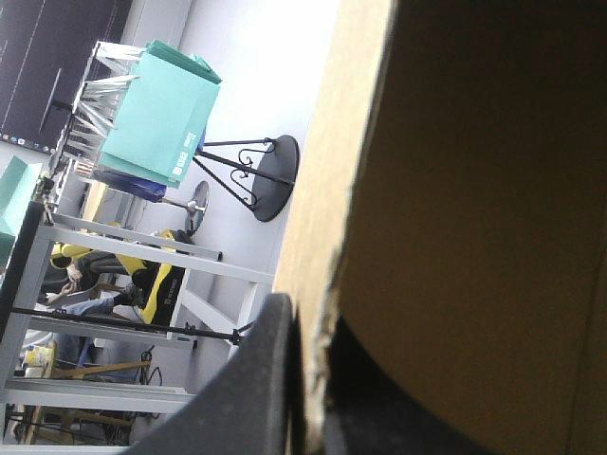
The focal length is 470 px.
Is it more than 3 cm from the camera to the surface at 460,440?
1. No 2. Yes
2
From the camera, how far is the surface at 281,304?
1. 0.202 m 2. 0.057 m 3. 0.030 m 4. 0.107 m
4
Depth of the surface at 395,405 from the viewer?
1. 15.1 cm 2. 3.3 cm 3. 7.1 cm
3
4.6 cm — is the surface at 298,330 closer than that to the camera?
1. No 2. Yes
1
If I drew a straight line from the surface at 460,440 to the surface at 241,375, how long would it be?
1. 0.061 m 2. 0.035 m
2
